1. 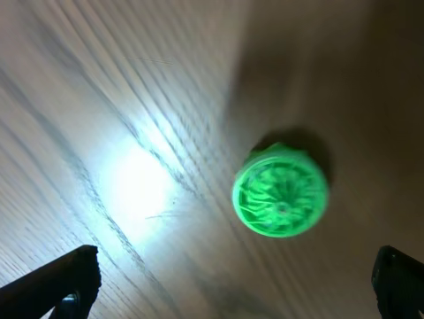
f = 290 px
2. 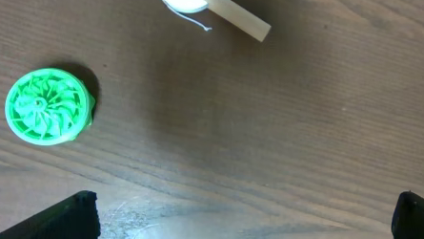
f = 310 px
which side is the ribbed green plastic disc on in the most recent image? Left.
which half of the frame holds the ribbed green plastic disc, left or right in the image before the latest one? Right.
